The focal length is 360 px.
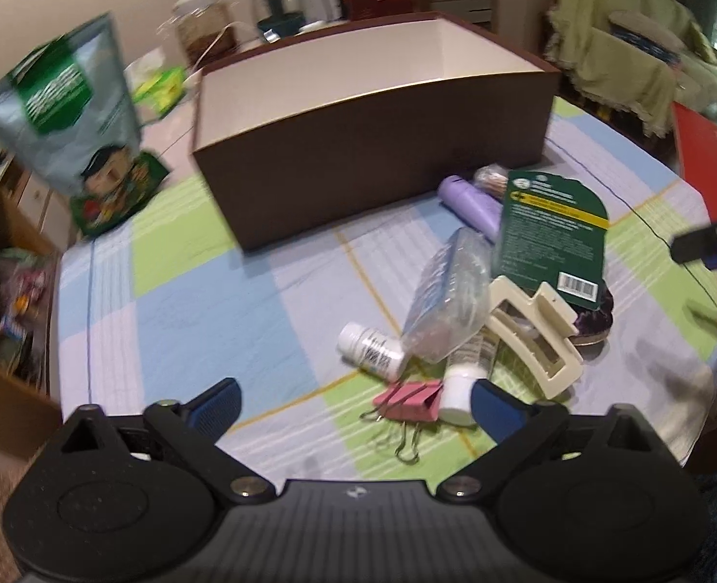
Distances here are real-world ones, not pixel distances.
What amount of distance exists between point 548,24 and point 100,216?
230.5 cm

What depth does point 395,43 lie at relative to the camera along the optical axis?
1.327 ft

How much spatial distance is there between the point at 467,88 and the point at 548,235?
0.133m

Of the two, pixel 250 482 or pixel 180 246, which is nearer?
pixel 250 482

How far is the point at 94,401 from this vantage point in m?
0.257

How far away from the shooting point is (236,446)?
0.748 ft

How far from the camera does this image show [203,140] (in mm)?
276

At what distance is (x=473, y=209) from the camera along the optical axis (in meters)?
0.291

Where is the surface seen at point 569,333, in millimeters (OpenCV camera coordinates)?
(125, 25, 188)

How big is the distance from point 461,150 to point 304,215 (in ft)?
0.503

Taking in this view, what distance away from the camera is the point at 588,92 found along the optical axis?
146.3 centimetres

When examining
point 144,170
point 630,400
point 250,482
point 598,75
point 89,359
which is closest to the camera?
point 250,482

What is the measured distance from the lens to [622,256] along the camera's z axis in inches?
10.59

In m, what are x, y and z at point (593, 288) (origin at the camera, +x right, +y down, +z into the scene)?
(0.162, -0.003, 0.212)

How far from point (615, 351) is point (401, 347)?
0.558 feet

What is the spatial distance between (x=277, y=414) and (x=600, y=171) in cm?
41.8

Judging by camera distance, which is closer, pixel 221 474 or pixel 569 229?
pixel 221 474

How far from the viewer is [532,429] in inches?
3.00

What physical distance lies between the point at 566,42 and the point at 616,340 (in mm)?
2022

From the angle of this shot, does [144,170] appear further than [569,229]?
Yes

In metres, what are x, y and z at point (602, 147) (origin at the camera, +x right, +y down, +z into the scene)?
(0.316, -0.187, 0.362)

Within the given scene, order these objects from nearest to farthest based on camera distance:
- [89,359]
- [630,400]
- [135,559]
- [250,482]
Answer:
[135,559] → [250,482] → [630,400] → [89,359]

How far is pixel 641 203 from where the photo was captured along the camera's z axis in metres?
0.302
